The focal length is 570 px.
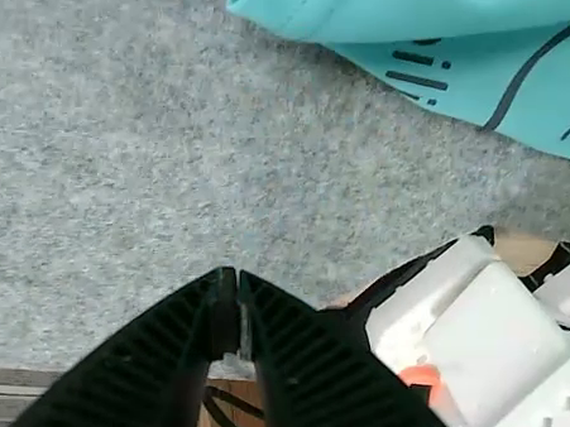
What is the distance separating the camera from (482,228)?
22.3 centimetres

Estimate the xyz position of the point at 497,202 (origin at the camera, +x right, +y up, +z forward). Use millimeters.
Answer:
(79, 4, 218)

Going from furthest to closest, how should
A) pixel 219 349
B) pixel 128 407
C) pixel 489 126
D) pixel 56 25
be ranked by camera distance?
1. pixel 489 126
2. pixel 56 25
3. pixel 219 349
4. pixel 128 407

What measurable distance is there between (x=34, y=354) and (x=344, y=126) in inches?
5.69

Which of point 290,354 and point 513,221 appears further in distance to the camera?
point 513,221

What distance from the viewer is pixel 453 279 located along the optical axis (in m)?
0.214

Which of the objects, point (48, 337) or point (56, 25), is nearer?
point (56, 25)

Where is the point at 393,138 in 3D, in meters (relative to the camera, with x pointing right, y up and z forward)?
(0.037, 0.026, 0.196)

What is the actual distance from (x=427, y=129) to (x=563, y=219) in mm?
71

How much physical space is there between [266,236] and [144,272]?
1.81 inches

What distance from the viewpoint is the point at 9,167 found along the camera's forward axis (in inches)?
7.08

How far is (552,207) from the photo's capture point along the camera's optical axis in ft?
0.729

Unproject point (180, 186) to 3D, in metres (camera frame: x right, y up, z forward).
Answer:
(-0.036, 0.009, 0.193)

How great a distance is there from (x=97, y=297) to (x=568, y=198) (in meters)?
0.179

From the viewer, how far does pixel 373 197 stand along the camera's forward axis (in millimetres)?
206

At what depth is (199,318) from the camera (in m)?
0.113

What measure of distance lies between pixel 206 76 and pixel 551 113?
118 mm

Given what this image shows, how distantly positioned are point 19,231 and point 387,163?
0.419 feet

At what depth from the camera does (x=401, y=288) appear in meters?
0.221

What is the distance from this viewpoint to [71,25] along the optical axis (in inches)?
6.35

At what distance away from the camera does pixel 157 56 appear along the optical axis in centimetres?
17.0

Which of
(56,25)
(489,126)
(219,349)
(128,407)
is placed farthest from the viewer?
(489,126)

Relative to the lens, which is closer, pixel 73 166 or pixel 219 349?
pixel 219 349
